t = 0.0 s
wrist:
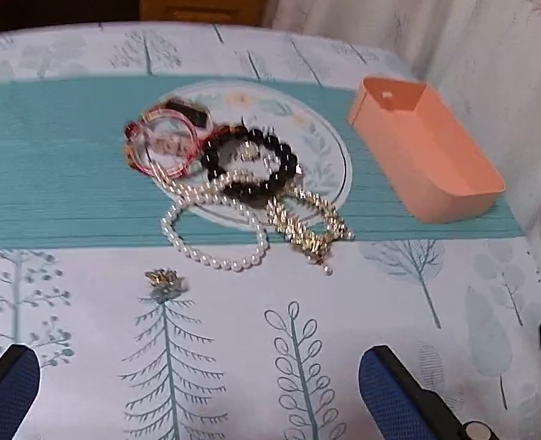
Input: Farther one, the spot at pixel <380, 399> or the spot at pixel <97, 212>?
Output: the spot at pixel <97, 212>
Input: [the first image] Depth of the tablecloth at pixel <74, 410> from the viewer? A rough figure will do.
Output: 181 mm
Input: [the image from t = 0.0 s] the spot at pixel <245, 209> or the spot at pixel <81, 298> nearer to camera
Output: the spot at pixel <81, 298>
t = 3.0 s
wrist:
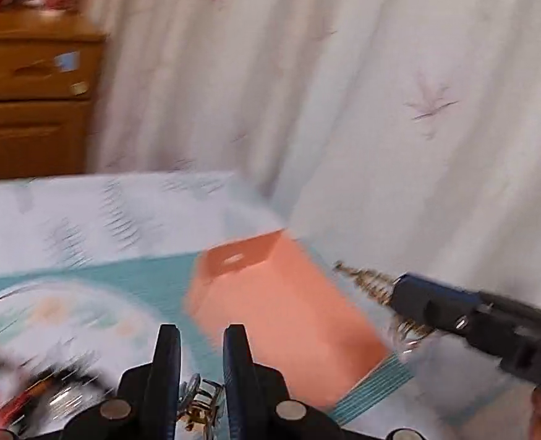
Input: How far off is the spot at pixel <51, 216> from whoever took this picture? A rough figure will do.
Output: 364 mm
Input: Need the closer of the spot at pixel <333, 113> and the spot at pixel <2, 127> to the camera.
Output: the spot at pixel <333, 113>
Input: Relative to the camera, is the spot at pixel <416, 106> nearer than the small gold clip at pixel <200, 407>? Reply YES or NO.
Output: NO
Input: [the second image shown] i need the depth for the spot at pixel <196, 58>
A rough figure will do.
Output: 631 mm
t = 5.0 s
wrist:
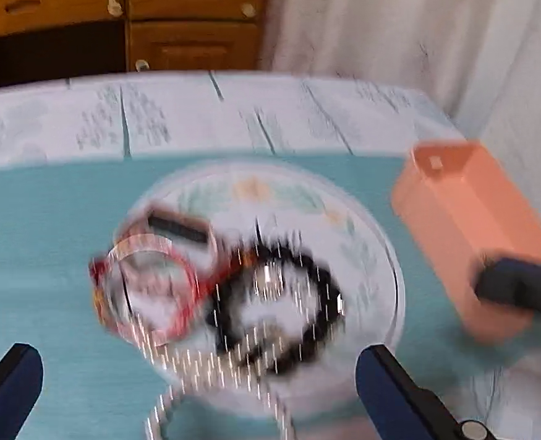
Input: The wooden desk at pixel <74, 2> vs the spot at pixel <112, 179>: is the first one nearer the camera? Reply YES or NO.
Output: NO
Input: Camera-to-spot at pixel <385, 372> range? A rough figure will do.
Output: 95 mm
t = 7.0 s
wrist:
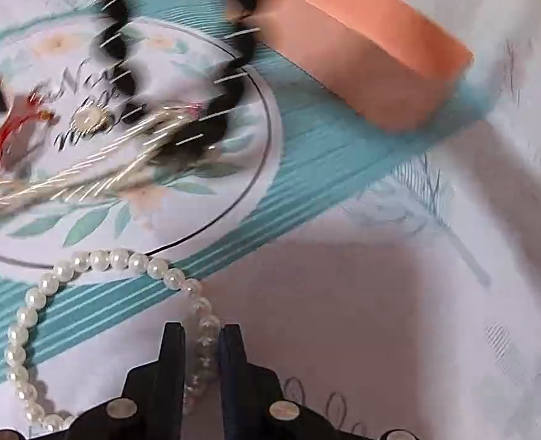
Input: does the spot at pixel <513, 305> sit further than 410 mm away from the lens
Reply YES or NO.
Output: NO
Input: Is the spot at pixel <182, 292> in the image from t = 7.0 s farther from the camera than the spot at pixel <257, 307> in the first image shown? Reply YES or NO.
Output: NO
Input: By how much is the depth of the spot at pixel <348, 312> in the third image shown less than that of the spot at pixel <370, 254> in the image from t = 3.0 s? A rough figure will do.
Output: 188 mm
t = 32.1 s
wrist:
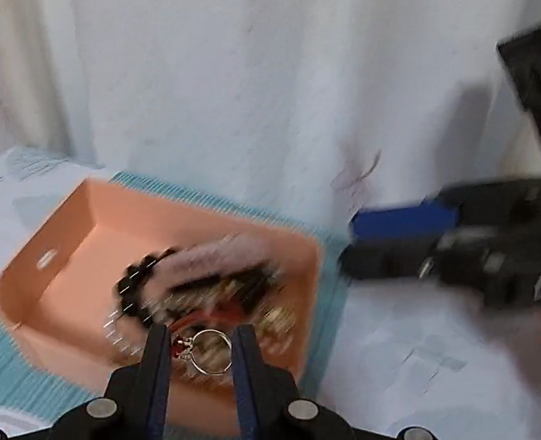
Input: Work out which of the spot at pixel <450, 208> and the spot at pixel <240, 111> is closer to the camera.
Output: the spot at pixel <450, 208>
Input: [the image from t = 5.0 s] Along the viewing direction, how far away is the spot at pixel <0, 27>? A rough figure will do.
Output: 649 mm
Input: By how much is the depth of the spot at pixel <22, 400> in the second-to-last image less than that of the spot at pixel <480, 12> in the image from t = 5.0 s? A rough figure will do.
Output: 332 mm
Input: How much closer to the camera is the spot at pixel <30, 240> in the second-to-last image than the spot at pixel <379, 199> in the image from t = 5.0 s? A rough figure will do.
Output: 205 mm
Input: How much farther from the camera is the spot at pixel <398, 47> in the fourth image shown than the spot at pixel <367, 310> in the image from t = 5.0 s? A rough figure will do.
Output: 57 mm
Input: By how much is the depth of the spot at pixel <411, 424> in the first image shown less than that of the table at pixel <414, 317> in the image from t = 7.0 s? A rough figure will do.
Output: 85 mm
